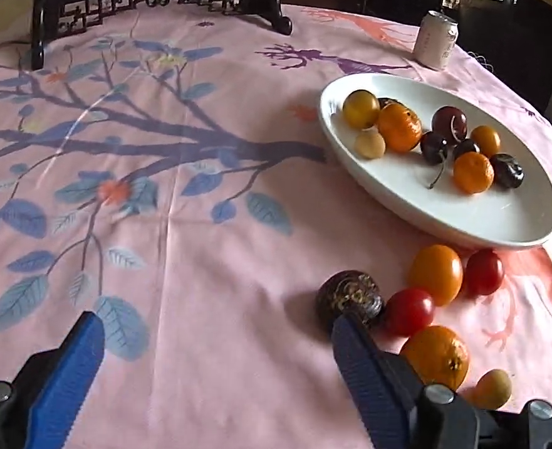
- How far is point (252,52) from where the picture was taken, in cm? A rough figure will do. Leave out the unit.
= 46
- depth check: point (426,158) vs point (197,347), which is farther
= point (426,158)
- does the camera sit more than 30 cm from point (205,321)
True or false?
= false
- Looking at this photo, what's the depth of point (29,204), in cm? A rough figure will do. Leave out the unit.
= 23
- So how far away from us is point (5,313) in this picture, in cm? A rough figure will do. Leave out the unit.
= 17
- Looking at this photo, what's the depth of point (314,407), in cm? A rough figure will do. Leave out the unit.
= 18
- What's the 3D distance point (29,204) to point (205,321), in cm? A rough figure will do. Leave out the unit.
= 16
